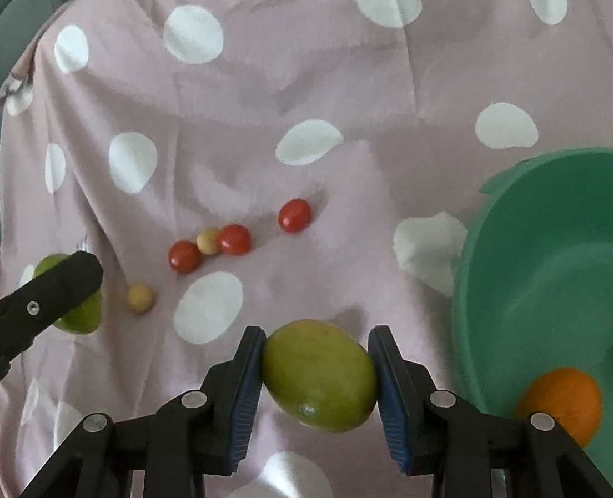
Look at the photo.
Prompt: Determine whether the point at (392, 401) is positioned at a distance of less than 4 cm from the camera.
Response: No.

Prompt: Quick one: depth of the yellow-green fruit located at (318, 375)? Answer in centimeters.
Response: Roughly 9.3 cm.

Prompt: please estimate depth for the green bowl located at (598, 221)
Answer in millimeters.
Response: Roughly 158 mm from the viewpoint.

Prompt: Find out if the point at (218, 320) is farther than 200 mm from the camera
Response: Yes.

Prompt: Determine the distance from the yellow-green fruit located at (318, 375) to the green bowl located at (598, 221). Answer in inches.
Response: About 7.9 in apart.

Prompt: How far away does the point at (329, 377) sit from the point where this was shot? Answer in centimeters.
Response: It's about 9.2 cm away.

